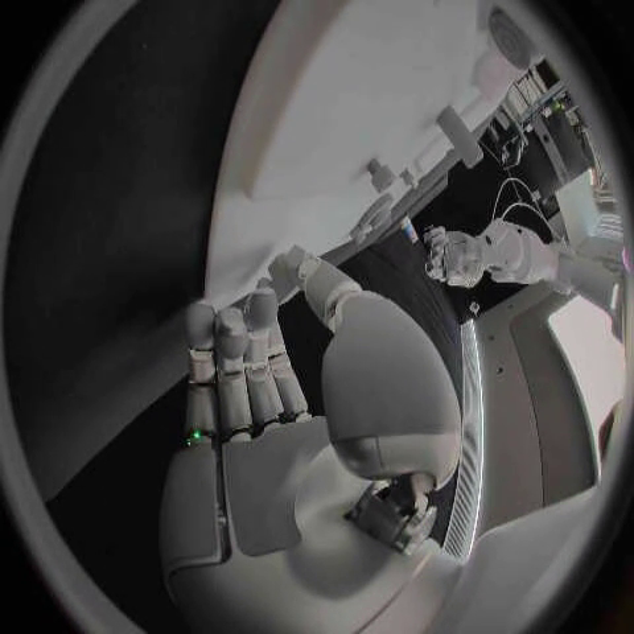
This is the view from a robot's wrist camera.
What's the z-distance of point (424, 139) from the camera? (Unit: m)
0.113 metres
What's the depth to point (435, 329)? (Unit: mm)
1467 millimetres
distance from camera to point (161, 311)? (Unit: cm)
8.6 centimetres
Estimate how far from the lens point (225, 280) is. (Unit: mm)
113 millimetres
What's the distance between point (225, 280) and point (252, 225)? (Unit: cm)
4.3 centimetres
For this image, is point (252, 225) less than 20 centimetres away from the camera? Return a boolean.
True
